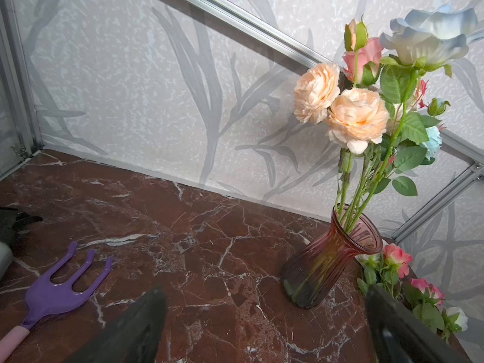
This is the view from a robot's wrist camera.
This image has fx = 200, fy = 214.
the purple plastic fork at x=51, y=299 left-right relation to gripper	Left.
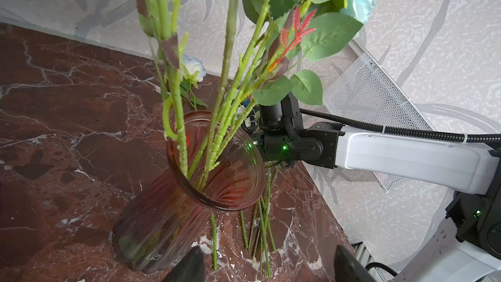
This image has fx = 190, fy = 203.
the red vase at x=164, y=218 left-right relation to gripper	Left.
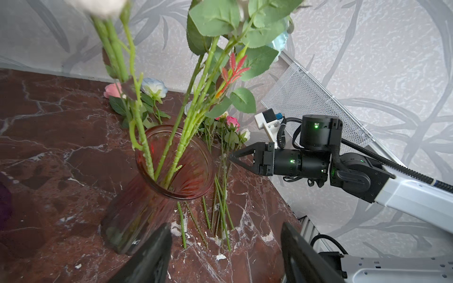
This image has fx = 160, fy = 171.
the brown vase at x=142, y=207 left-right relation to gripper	Left.
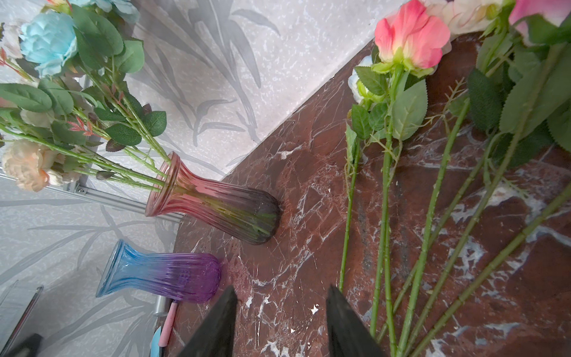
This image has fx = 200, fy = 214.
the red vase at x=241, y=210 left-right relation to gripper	Left.
